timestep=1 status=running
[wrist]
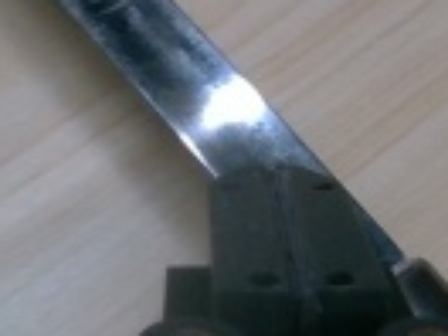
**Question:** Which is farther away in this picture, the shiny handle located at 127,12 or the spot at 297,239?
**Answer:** the shiny handle located at 127,12

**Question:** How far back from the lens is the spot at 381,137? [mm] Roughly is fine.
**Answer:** 143 mm

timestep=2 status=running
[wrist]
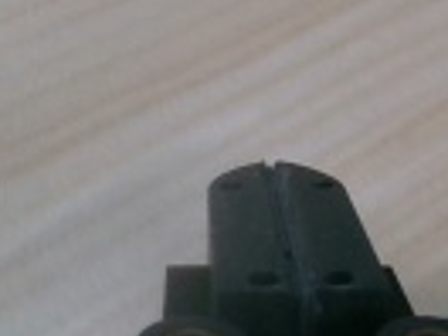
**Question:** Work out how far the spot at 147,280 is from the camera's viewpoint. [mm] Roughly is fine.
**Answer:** 115 mm

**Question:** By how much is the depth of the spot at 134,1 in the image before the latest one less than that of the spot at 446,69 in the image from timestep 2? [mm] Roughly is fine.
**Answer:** 25 mm

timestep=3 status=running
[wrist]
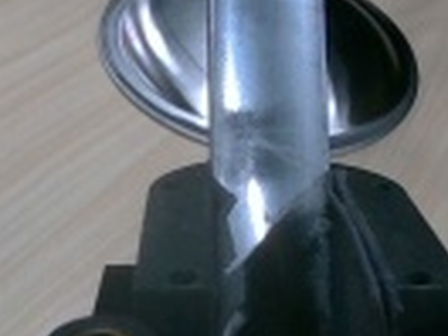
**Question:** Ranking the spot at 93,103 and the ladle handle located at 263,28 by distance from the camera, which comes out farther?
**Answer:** the spot at 93,103

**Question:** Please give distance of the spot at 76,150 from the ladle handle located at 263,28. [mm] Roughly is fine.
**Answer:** 187 mm

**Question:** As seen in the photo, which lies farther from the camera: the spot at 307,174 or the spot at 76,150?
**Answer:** the spot at 76,150

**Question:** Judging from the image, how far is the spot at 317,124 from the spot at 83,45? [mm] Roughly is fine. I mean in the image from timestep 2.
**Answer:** 45 mm

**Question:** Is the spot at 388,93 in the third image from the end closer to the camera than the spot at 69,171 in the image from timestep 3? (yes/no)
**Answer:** yes

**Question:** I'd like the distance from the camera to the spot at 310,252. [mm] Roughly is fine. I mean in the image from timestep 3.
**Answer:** 94 mm

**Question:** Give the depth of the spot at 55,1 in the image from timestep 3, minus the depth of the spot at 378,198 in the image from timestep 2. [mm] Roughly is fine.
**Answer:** 217 mm

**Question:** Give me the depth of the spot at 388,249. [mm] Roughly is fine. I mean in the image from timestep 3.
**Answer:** 84 mm

